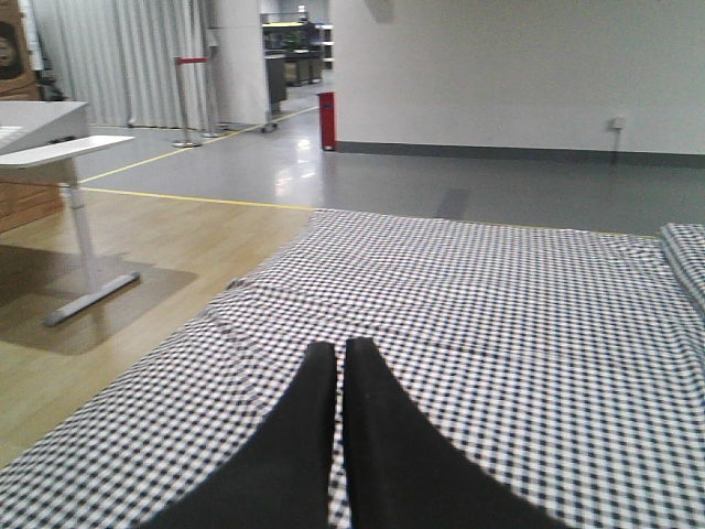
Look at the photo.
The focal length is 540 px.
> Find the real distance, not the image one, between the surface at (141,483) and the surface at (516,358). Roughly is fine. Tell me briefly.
approx 2 feet
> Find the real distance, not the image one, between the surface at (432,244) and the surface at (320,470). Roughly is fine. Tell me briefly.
approx 5 feet
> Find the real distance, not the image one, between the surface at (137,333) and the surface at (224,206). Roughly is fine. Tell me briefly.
approx 5 feet
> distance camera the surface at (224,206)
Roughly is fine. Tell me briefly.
Roughly 12 feet from the viewpoint.
